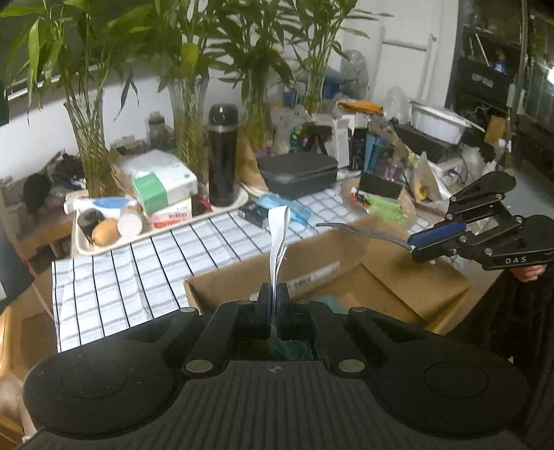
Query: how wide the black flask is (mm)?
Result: 58
